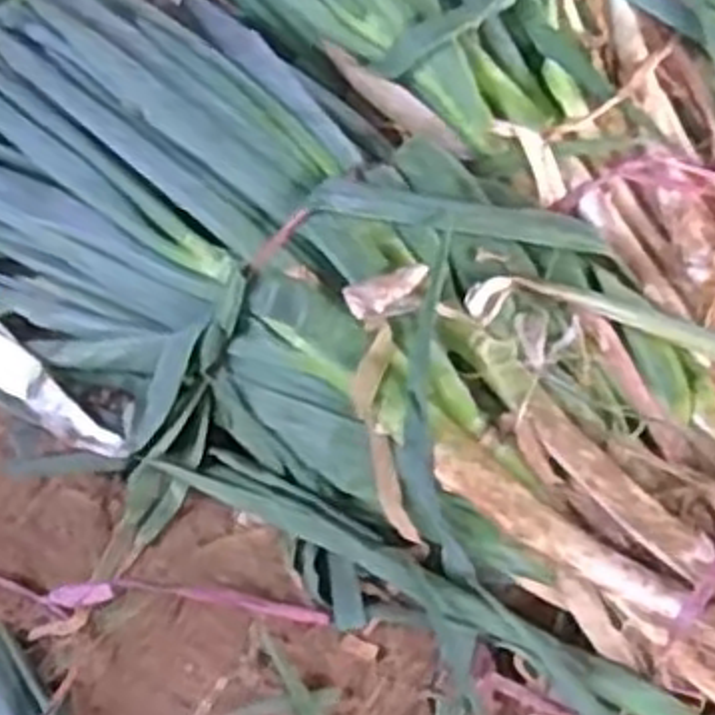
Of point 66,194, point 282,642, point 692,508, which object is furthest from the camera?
point 66,194

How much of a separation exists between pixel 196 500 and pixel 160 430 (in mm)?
62

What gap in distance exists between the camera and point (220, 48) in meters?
1.01

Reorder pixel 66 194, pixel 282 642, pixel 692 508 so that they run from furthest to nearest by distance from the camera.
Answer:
pixel 66 194, pixel 282 642, pixel 692 508

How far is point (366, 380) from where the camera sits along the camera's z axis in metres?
0.80

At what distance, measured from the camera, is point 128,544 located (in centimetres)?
90.1

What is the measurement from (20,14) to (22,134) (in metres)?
0.13

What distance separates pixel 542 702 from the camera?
77.5 cm

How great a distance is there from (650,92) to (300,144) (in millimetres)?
297

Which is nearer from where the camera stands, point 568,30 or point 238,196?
point 238,196

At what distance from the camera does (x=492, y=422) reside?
0.79 metres

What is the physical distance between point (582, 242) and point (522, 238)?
0.05 m

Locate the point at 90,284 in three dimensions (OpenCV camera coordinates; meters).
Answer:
(-0.214, -0.057, 0.954)

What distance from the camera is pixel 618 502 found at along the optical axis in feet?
2.43

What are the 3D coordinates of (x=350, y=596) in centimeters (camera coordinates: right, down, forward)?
(-0.5, 17.7, 84.9)

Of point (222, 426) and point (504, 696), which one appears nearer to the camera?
point (504, 696)

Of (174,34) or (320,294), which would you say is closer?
(320,294)

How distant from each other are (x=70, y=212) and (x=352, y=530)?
335 millimetres

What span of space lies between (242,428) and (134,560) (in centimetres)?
13.0

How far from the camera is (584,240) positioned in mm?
882

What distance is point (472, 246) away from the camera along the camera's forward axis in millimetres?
852

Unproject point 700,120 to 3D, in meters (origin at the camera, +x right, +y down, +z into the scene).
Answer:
(0.294, -0.202, 0.988)

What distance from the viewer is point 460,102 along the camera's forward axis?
976 mm
